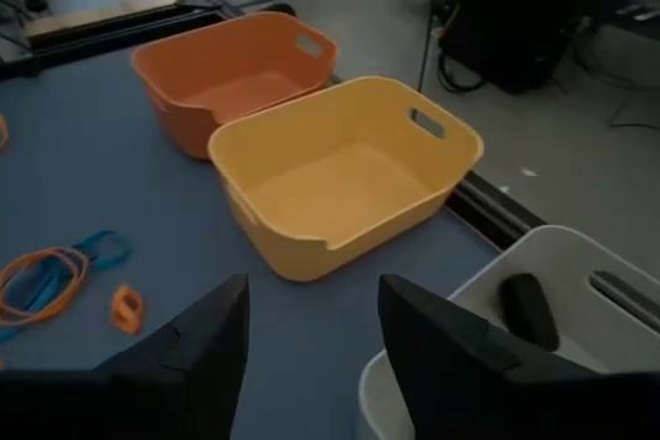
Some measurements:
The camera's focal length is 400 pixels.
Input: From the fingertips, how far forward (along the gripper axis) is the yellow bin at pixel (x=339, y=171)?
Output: Roughly 30.8 centimeters
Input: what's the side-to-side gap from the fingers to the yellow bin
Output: Right: 4.9 centimeters
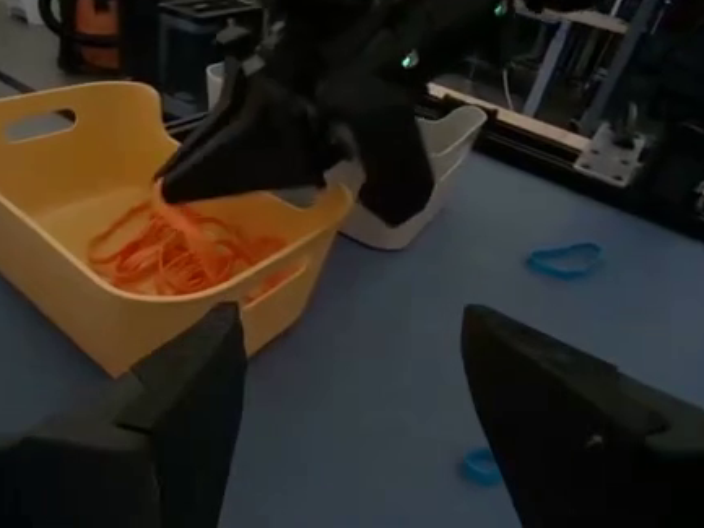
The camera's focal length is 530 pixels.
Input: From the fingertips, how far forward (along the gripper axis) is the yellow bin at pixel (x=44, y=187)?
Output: Roughly 23.7 centimeters
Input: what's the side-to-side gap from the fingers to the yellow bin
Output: Left: 18.6 centimeters
